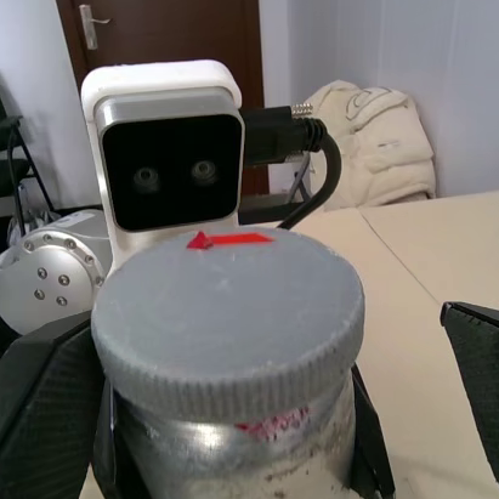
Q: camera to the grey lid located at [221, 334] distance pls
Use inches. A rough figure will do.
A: 3 in
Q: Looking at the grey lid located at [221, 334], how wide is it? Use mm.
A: 45 mm
